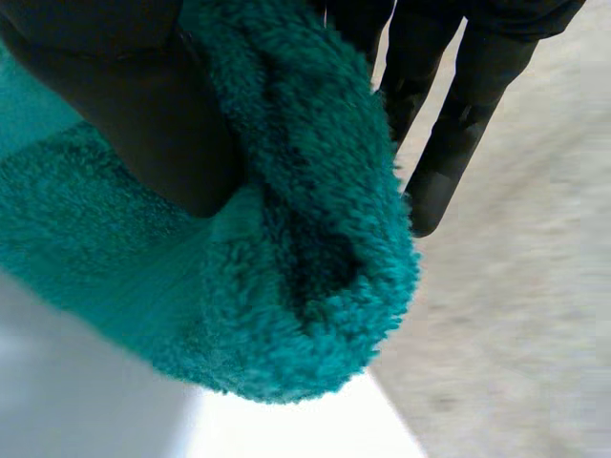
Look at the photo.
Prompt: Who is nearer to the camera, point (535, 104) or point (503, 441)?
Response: point (503, 441)

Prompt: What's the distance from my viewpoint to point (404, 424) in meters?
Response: 0.562

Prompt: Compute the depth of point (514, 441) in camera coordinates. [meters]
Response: 0.506

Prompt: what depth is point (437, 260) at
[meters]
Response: 0.601

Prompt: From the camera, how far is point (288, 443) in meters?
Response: 0.280

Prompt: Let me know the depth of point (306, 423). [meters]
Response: 0.320

